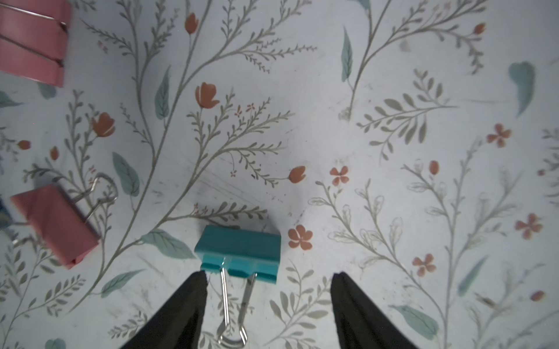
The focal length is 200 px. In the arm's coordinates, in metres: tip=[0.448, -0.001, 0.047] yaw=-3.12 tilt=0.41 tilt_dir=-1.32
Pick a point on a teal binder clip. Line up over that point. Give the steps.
Teal binder clip: at (239, 250)
Going straight down, the gripper lands at: (275, 261)
Error right in the picture ~ -0.022 m
Error up in the picture ~ 0.004 m
Picture right, in the arm's axes = (cos(yaw), sin(yaw)) = (cos(-3.12), sin(-3.12)) = (-1.000, -0.022)
Picture up, in the arm's axes = (-sin(yaw), cos(yaw)) = (0.022, -1.000)
Move = error right * picture right + error up * picture up = -0.022 * (-1.000, -0.022) + 0.004 * (0.022, -1.000) = (0.022, -0.004) m
Goal = tip + move = (0.448, -0.001) + (0.022, -0.004) = (0.470, -0.005) m
Length of the move = sqrt(0.022**2 + (-0.004)**2) = 0.022 m
Lined up already (within 0.02 m)? 0.022 >= 0.02, so no
